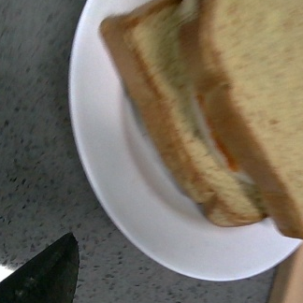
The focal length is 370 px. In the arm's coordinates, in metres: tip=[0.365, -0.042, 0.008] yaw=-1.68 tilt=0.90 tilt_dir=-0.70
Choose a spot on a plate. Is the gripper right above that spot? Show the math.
Plate: pixel (100, 144)
Where the gripper would land: (85, 254)
Error right in the picture ≈ -0.008 m (measured in the arm's xy plane; from this camera angle, the point appears right of the landing spot)
Error up in the picture ≈ 0.048 m
Picture right, in the arm's axes = (cos(yaw), sin(yaw)) = (cos(-1.68), sin(-1.68)) = (-0.109, -0.994)
Picture up, in the arm's axes = (-sin(yaw), cos(yaw)) = (0.994, -0.109)
Move = error right · picture right + error up · picture up = -0.008 · (-0.109, -0.994) + 0.048 · (0.994, -0.109) = (0.049, 0.003) m
New position = tip + move = (0.365, -0.042) + (0.049, 0.003) = (0.414, -0.039) m
Distance to move = √(0.049² + 0.003²) = 0.049 m
Lined up (within 0.02 m)? 0.049 ≥ 0.02, so no
